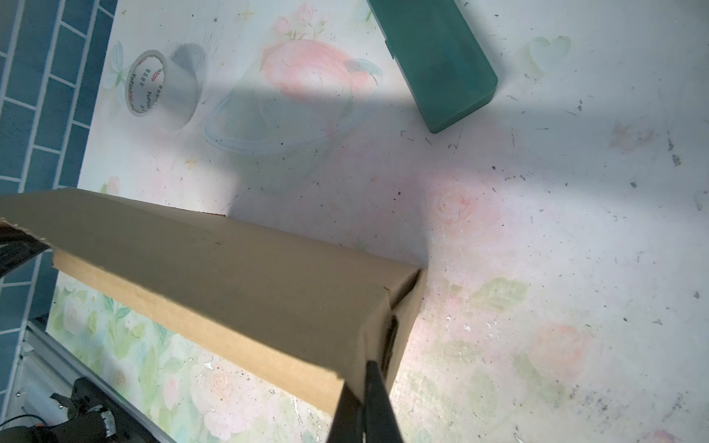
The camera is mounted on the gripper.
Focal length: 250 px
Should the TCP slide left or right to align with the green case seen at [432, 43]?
right
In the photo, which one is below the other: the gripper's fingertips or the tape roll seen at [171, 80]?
the gripper's fingertips
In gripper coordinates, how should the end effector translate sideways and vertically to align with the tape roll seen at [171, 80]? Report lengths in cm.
left by 26.3, up by 10.8
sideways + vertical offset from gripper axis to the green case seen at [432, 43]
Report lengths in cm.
right by 7.6, up by 13.3
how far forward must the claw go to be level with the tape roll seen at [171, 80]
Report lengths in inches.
13.6
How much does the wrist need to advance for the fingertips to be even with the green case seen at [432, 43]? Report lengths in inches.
9.5
